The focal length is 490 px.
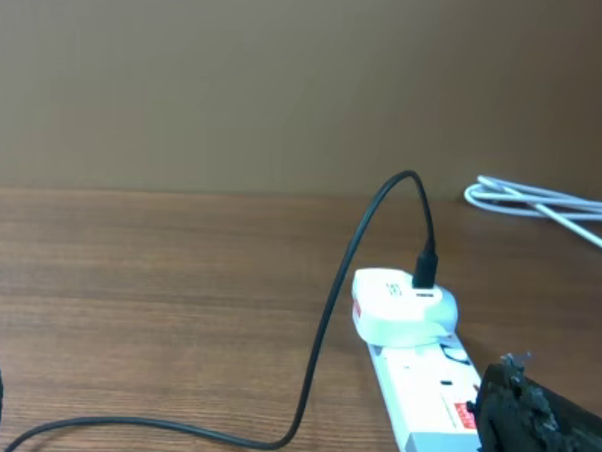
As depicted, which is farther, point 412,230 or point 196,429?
point 412,230

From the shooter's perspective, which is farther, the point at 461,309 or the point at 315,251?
the point at 315,251

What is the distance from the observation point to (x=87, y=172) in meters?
0.600

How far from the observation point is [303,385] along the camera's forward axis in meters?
0.347

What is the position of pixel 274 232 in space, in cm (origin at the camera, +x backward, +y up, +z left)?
(-55.5, -0.7, 3.2)

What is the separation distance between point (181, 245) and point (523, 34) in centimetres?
46.1

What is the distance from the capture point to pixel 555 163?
68.3 centimetres

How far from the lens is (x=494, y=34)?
1.938ft

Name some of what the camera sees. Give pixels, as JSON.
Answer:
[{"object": "red markings", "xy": [468, 416]}]

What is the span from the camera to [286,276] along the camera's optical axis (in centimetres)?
47.7

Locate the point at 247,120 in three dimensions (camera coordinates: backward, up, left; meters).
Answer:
(-0.598, 0.129, 0.067)

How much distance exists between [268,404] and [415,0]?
459 millimetres

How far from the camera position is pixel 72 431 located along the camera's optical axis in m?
0.294

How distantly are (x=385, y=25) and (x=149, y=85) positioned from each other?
0.923 ft

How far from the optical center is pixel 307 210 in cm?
61.3

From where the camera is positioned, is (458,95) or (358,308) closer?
(358,308)

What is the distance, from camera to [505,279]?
0.517m

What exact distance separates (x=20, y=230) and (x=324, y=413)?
0.375m
